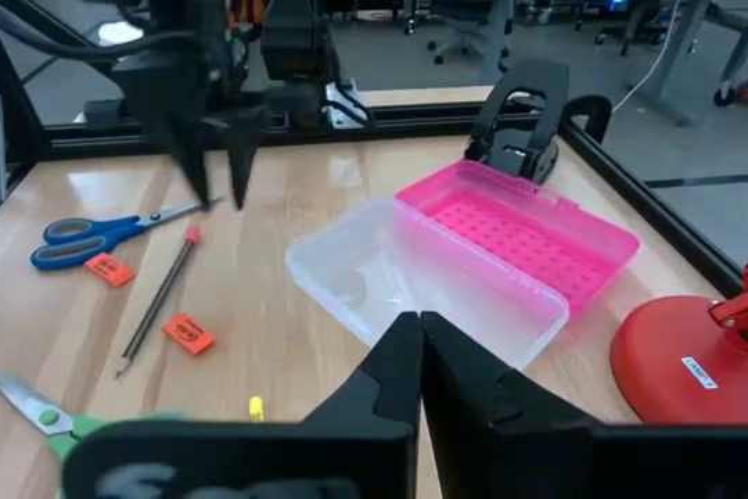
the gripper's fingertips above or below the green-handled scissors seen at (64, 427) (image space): Above.
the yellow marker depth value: 312 millimeters.
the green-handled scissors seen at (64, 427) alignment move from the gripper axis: 217 millimeters left, 158 millimeters down.
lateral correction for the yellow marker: Left.
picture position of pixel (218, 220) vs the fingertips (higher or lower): Higher.
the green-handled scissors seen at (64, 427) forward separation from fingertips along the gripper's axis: 139 millimeters.
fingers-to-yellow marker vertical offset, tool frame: 153 millimeters down.
